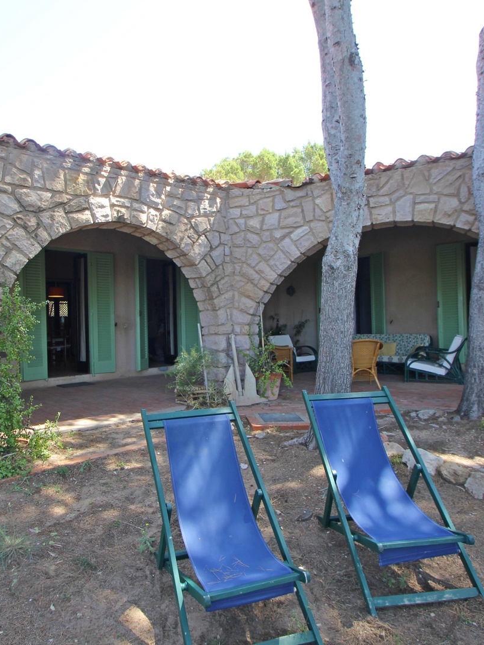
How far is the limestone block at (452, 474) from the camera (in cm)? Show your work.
Edges: (438, 467), (467, 478)
Real span ≈ 22.6 cm
Apparent span = √((467 - 438)² + (478 - 467)²) = 31 px
Focal length ≈ 490 px
Distance from the camera = focal length · real span / apparent span = 490 · 22.6 / 31 = 357.2 cm
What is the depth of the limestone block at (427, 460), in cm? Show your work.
Edges: (404, 451), (443, 462)
Real span ≈ 30.9 cm
Apparent span = √((443 - 404)² + (462 - 451)²) = 41 px
Distance from the camera = focal length · real span / apparent span = 490 · 30.9 / 41 = 369.3 cm
